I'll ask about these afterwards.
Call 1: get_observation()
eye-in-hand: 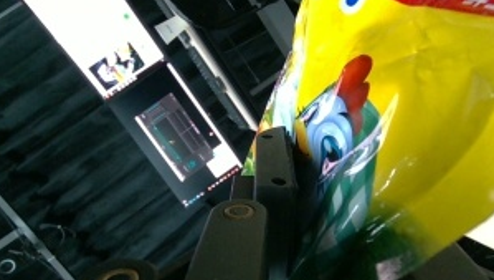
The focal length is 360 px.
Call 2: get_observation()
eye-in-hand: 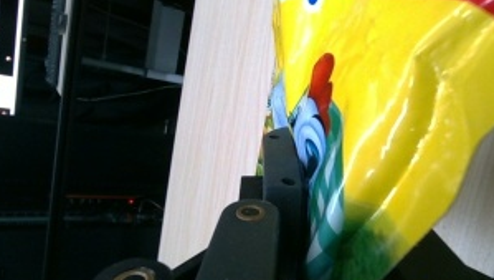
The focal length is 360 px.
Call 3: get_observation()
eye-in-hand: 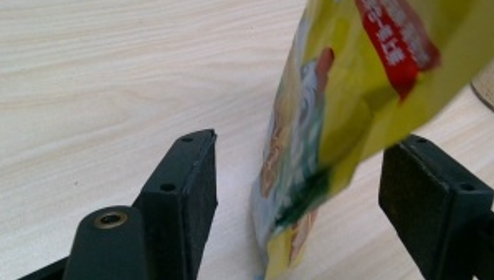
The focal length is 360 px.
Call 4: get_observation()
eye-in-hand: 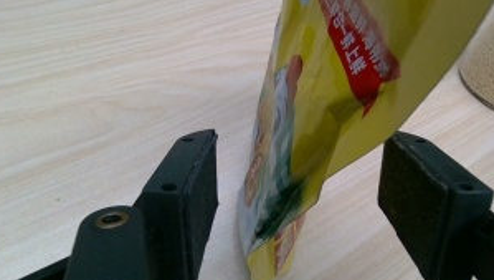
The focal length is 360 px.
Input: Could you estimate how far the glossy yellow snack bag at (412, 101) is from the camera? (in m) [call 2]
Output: I'd say 0.05 m.
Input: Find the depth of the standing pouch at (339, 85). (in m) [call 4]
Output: I'd say 0.06 m.
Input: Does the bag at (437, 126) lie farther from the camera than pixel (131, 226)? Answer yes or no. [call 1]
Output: No.
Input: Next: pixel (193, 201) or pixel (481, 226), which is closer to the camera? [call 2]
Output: Pixel (481, 226) is closest.
